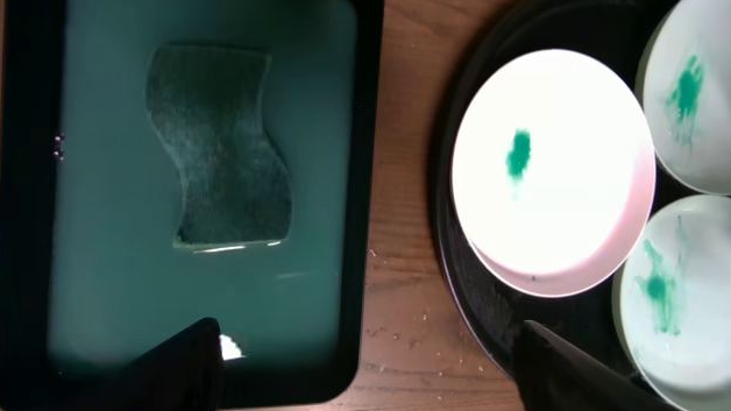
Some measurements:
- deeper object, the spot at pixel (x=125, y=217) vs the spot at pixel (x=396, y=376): spot at pixel (x=396, y=376)
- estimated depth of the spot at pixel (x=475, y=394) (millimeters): 294
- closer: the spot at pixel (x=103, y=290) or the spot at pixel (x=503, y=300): spot at pixel (x=103, y=290)
